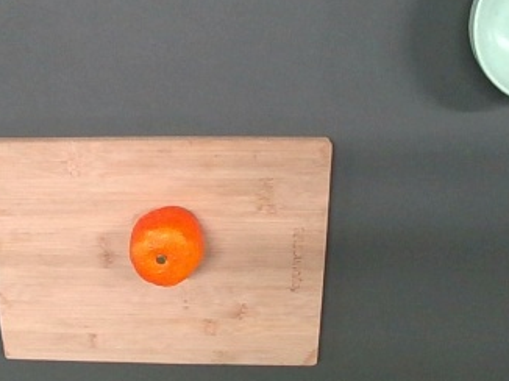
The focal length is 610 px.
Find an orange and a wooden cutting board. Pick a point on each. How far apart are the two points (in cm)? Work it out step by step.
Orange: at (167, 238), depth ≈ 53.1 cm
Wooden cutting board: at (64, 200), depth ≈ 58.3 cm
Gap in the image plane ≈ 10.5 cm
Depth gap = 58.3 - 53.1 = 5.2 cm
Distance = √(gap in the image plane² + depth gap²) = √(10.5² + 5.2²) = 11.7 cm
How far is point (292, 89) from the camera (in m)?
0.547
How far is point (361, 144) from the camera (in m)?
0.560
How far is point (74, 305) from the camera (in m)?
0.619
